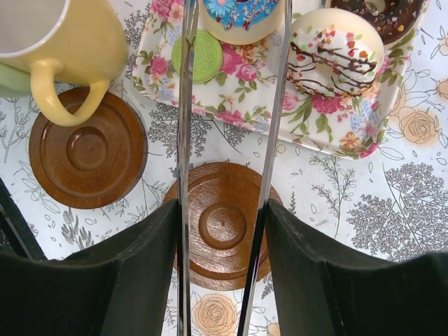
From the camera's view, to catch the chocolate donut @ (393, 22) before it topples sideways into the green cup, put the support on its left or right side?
left
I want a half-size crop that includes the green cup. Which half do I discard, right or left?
right
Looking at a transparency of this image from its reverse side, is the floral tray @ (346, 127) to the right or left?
left
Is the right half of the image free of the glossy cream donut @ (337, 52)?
no
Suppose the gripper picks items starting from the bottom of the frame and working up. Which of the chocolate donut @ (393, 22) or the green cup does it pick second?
the chocolate donut
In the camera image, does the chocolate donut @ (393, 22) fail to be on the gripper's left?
yes
